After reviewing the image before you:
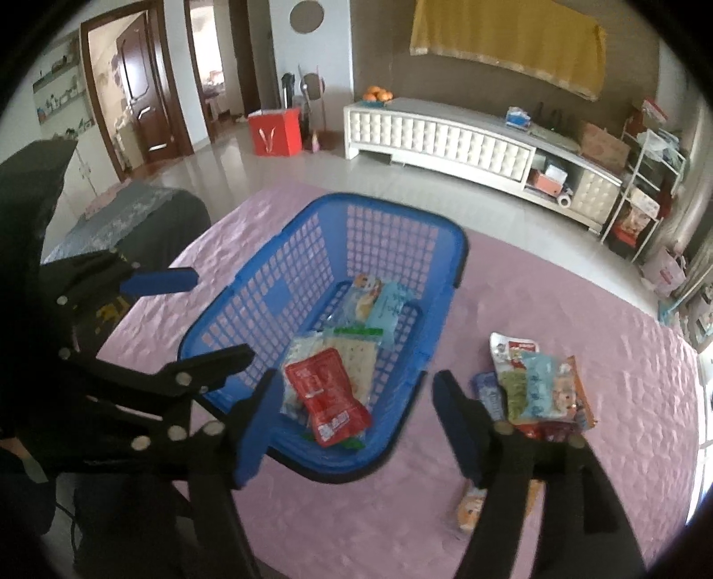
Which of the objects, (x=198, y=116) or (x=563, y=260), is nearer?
(x=563, y=260)

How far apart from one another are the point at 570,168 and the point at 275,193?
1560mm

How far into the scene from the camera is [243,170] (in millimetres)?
1712

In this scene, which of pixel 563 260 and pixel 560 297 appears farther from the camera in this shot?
pixel 563 260

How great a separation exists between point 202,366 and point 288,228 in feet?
0.64

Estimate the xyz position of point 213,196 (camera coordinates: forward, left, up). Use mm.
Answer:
(1527, 955, 708)

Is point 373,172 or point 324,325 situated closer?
point 324,325

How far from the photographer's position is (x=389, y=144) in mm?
1463

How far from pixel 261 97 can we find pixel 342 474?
378.7 cm

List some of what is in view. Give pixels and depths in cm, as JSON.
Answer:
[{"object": "orange pack", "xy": [473, 512], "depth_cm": 18.8}, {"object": "blue plastic basket", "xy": [250, 307], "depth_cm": 25.5}, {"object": "red packet", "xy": [328, 397], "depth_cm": 25.7}]

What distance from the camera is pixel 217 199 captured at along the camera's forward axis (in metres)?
1.50

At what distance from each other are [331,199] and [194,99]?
301.0 centimetres

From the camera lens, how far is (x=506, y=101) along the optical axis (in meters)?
1.14

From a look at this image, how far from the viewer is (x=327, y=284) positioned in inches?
14.52

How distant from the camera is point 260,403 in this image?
88 mm

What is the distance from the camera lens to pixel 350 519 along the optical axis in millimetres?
203

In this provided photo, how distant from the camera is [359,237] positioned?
13.17 inches

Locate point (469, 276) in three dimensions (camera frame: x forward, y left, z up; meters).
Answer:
(0.390, -0.169, 0.040)
